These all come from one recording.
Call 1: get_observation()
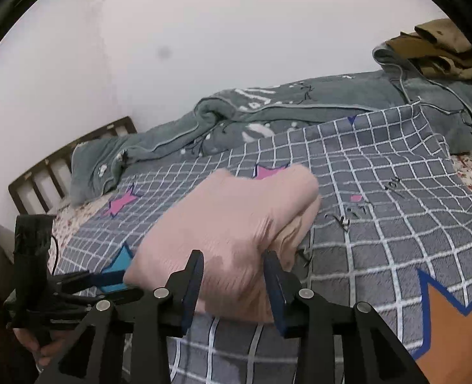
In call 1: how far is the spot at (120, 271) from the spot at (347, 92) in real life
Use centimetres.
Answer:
~62.9 cm
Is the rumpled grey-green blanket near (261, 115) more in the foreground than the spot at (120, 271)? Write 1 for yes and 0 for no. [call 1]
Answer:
0
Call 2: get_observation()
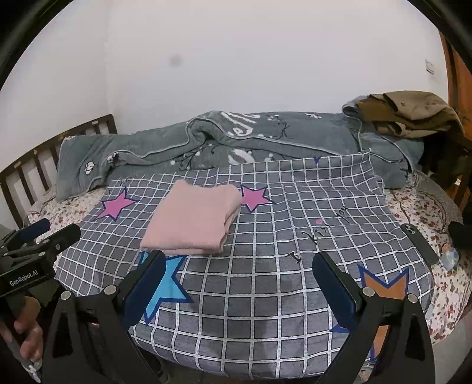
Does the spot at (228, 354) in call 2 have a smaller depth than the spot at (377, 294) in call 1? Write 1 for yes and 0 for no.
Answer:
0
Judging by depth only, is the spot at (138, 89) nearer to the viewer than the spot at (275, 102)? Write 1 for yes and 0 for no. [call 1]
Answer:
0
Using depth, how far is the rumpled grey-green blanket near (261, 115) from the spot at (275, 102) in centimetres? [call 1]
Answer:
~5.8 cm
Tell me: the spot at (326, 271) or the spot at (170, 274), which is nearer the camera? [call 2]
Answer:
the spot at (326, 271)
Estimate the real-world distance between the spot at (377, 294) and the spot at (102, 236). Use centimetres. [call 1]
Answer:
~52.6 cm
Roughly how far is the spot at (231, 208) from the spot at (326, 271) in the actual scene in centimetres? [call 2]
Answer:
~32.7 cm
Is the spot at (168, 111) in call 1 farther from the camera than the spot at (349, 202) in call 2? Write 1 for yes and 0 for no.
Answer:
1
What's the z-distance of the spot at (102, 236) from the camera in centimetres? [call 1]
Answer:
~39.4 cm
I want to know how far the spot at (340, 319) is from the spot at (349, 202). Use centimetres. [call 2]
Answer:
~47.1 cm
